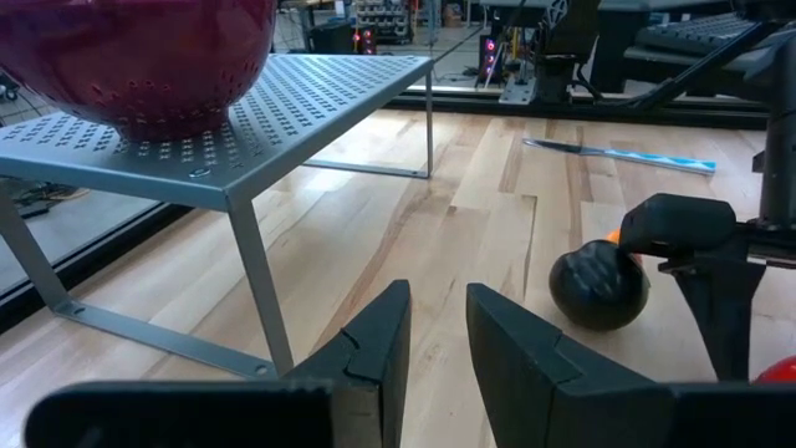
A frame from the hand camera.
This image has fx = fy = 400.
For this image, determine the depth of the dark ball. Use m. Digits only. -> 0.247
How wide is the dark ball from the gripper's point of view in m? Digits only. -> 0.055
